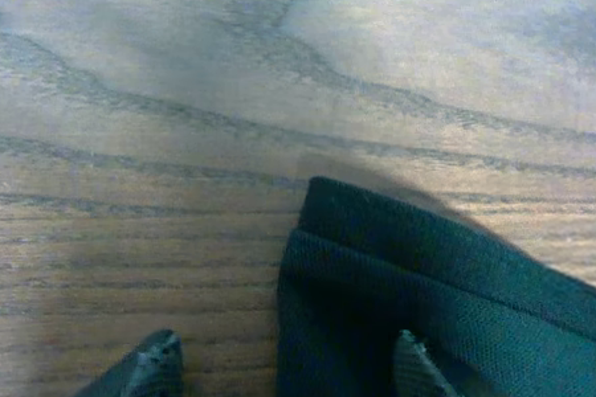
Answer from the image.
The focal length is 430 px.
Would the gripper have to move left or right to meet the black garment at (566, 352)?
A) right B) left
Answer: A
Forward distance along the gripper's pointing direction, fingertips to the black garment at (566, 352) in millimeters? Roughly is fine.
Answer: 8 millimeters.
